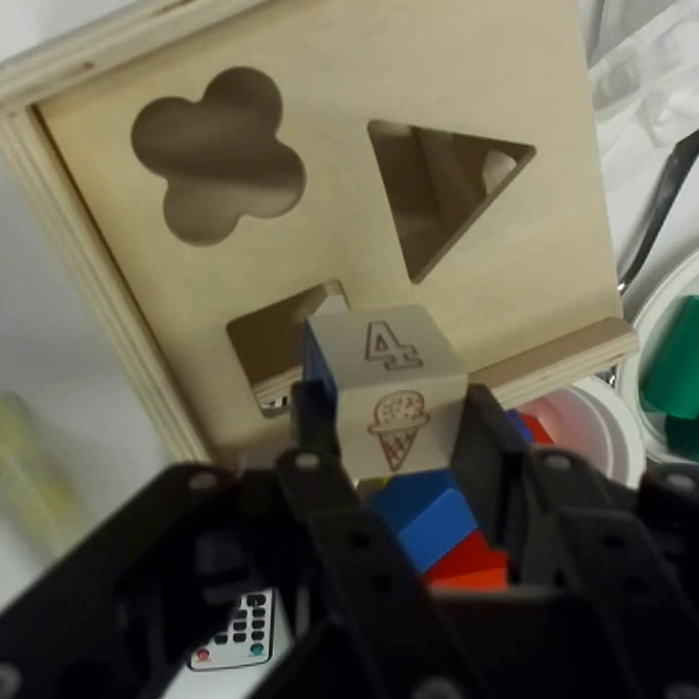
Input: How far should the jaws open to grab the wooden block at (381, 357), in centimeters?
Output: 3
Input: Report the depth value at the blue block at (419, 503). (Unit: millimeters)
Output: 321
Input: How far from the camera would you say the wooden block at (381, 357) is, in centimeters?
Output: 16
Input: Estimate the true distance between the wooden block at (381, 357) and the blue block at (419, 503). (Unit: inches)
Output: 7
